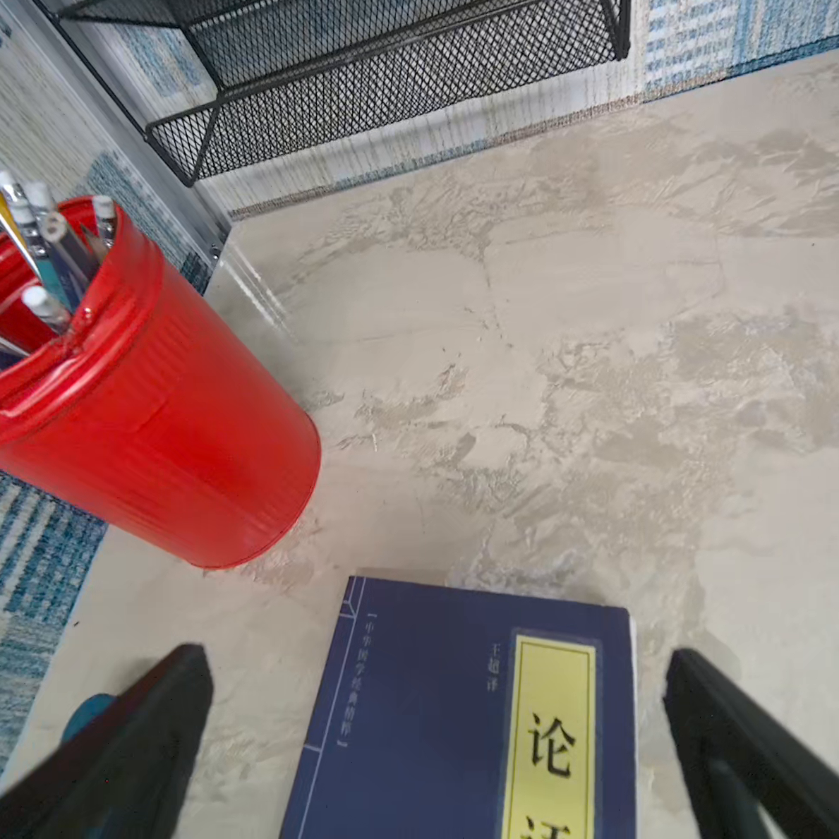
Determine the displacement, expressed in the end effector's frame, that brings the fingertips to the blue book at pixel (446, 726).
right 0.1 cm, down 9.3 cm, forward 4.4 cm

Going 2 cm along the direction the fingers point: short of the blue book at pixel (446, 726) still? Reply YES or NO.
YES

